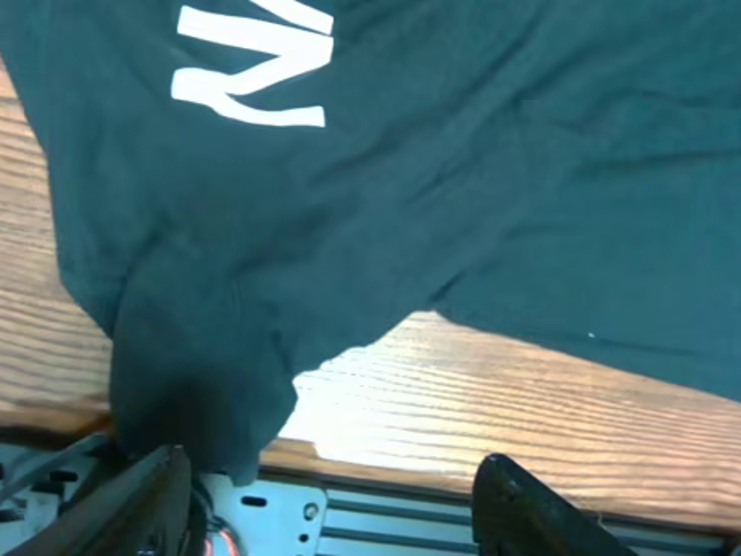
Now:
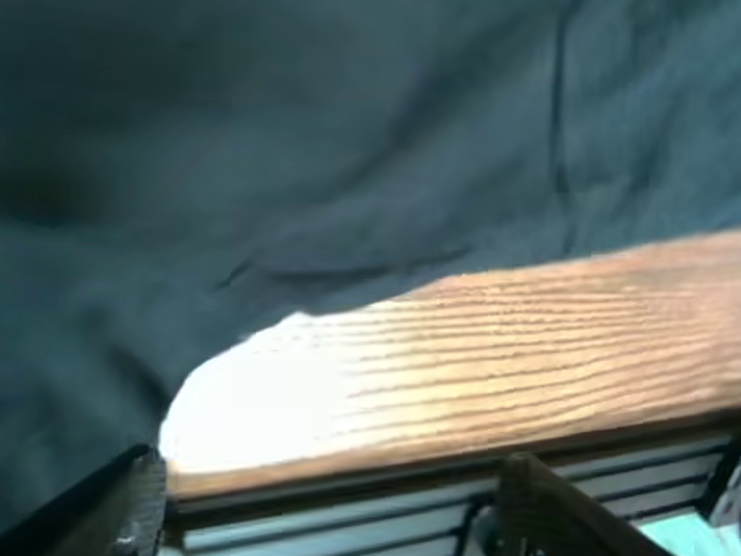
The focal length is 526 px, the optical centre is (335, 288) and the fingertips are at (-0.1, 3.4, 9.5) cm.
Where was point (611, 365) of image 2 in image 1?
[616, 458]
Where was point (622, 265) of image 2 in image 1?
[619, 382]
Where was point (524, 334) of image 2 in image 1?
[549, 417]
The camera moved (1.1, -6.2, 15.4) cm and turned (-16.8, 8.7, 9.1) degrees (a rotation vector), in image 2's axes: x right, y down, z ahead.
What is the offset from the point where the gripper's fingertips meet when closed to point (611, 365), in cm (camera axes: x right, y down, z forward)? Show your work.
In image 1: (616, 458)
Lens distortion: small
Corrected for the turn = (616, 458) rotated by (16.8, -8.7, -9.1) degrees = (521, 258)
Parallax in y = 258 - 365 = -107 px
Pixels from centre = 258 - 288 = -30 px
Depth = (focal length * move down - pixels from centre * move ahead) / parallax = (526 * (-6.2) - (-30) * 15.4) / (-107) = (-3261.2 - (-462)) / (-107) = -2799.2 / (-107) = 26.2 cm
Right of the camera: about 13.9 cm
Down from the camera: about 3.8 cm
From the fingertips = (right, down, depth) - fingertips = (13.9, 3.8, 26.2) - (-0.1, 3.4, 9.5) = (14.0, 0.4, 16.7) cm
If I closed now, would that point be between the fingertips? no
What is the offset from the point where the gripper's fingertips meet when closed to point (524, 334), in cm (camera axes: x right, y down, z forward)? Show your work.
In image 1: (549, 417)
Lens distortion: small
Corrected for the turn = (549, 417) rotated by (16.8, -8.7, -9.1) degrees = (462, 231)
Parallax in y = 231 - 334 = -103 px
Pixels from centre = 231 - 288 = -57 px
Depth = (focal length * move down - pixels from centre * move ahead) / parallax = (526 * (-6.2) - (-57) * 15.4) / (-103) = (-3261.2 - (-877.8)) / (-103) = -2383.4 / (-103) = 23.1 cm
Right of the camera = (x - centre x) * depth / focal length = (524 - 335) * 23.1 / 526 = 8.3 cm
Down from the camera = (y - centre y) * depth / focal length = (334 - 288) * 23.1 / 526 = 2.0 cm
From the fingertips = (right, down, depth) - fingertips = (8.3, 2.0, 23.1) - (-0.1, 3.4, 9.5) = (8.4, -1.4, 13.6) cm
If I closed now, would that point be between the fingertips? no
